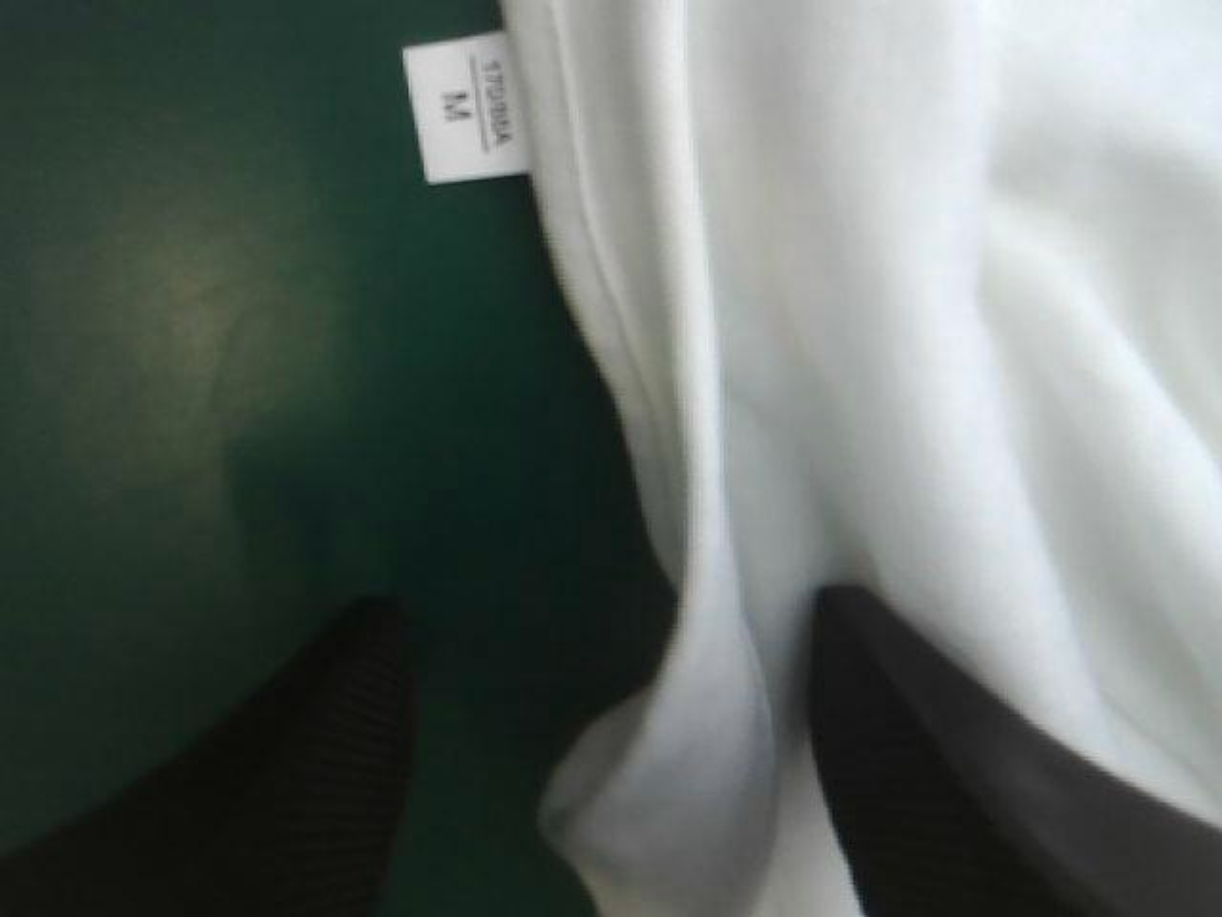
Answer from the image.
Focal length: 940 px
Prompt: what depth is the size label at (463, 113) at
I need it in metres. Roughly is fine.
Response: Around 0.11 m.

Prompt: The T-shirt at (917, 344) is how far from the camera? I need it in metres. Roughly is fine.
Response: Around 0.11 m.

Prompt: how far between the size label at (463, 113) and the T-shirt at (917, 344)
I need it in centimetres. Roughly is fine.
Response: Around 6 cm.

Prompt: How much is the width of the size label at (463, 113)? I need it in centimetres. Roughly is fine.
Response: Around 1 cm.

